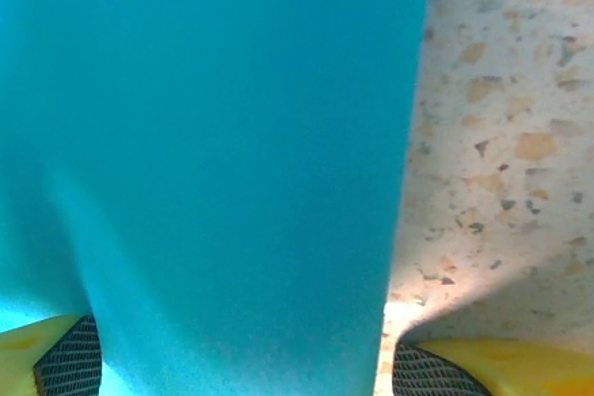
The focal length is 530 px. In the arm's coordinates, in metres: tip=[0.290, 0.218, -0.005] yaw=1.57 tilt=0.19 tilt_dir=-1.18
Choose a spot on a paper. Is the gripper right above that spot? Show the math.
Paper: at (157, 16)
Going straight down, the gripper lands at: (260, 341)
Error right in the picture ≈ -0.012 m
Error up in the picture ≈ 0.059 m
Picture right, in the arm's axes = (cos(yaw), sin(yaw)) = (cos(1.57), sin(1.57)) = (0.001, 1.000)
Picture up, in the arm's axes = (-sin(yaw), cos(yaw)) = (-1.000, 0.001)
Move = error right × picture right + error up × picture up = -0.012 × (0.001, 1.000) + 0.059 × (-1.000, 0.001) = (-0.059, -0.012) m
Target = tip + move = (0.290, 0.218) + (-0.059, -0.012) = (0.231, 0.206) m
Length of the move = √((-0.059)² + (-0.012)²) = 0.060 m
Lined up (within 0.02 m)? 0.060 ≥ 0.02, so no
